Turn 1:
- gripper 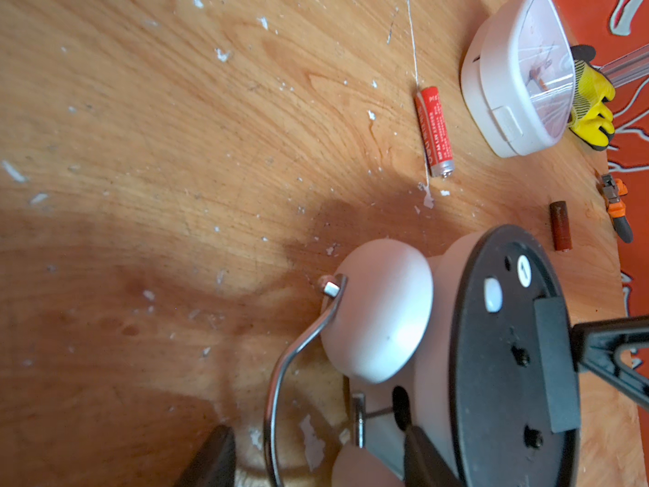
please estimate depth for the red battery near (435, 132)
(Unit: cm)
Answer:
18.2 centimeters
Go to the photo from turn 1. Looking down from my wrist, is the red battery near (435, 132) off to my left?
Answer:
no
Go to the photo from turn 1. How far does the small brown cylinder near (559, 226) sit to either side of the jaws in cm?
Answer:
23.9 centimeters to the right
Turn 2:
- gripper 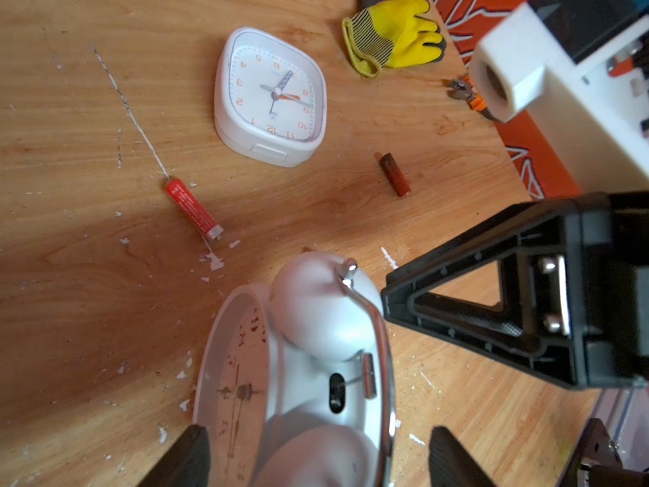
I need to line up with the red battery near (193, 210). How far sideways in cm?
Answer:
9.5 centimeters to the left
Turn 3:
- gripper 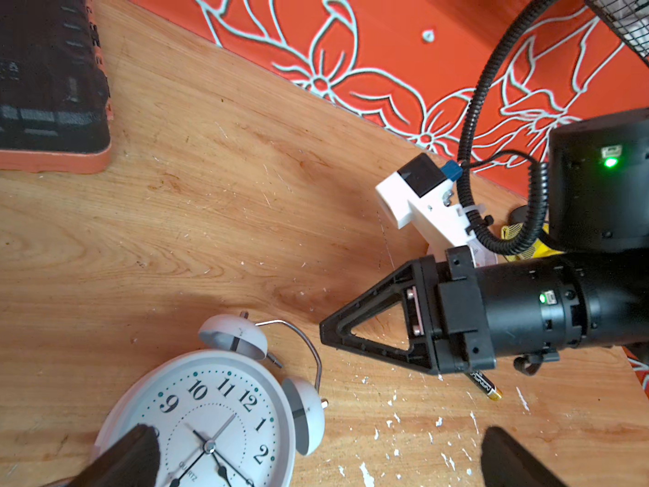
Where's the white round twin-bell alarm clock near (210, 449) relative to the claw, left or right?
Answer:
left
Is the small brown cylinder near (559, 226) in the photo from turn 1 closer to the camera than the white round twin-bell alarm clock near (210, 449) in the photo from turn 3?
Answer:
no
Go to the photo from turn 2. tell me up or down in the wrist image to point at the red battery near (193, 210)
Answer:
up
